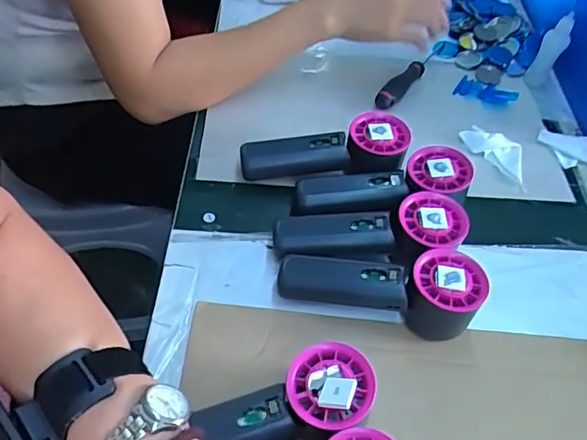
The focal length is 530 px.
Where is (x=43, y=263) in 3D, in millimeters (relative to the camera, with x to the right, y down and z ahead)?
(-159, 28, 339)

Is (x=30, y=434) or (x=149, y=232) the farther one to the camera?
(x=149, y=232)

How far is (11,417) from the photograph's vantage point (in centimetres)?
28.9

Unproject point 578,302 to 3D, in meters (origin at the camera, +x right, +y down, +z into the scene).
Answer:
(0.247, 0.072, 0.462)

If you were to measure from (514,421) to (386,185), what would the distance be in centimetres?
21.6

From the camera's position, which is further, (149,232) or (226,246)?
(149,232)

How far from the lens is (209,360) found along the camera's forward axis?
15.57 inches

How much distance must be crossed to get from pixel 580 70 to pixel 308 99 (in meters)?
0.322

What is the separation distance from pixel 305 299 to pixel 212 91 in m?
0.249

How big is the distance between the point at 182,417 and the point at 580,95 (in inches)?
23.11

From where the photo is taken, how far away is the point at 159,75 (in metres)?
0.542

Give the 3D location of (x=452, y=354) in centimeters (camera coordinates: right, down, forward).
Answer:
(12.6, 10.7, 42.3)

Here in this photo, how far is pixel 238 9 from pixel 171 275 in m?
0.455

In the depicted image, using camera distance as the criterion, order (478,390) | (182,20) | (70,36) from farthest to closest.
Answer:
1. (182,20)
2. (70,36)
3. (478,390)

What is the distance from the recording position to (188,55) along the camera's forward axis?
1.743 feet

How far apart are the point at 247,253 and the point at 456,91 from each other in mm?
332

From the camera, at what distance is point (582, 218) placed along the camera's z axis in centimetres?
52.5

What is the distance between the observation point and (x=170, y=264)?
45.6cm

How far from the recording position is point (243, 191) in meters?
0.517

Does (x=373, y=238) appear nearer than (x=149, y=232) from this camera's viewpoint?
Yes

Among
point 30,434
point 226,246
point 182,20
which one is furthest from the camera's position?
point 182,20

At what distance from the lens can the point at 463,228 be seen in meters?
0.438

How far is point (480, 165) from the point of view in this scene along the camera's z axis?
1.833ft
